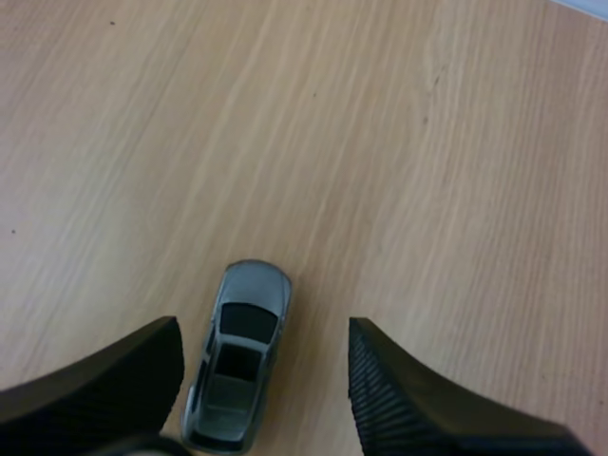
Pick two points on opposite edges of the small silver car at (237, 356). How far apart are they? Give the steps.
Actual size ≈ 2.4 cm
Edge pixels: (204, 348), (273, 366)
Apparent size = √((273 − 204)² + (366 − 348)²) = 71 px
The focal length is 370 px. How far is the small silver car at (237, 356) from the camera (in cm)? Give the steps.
Depth = focal length × actual size / apparent size = 370 × 2.4 / 71 = 12.5 cm
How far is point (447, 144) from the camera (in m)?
0.170
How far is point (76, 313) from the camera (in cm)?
13.9
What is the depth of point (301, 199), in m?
0.157
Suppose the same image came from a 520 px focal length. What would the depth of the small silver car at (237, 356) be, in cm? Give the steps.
Depth = focal length × actual size / apparent size = 520 × 2.4 / 71 = 17.6 cm
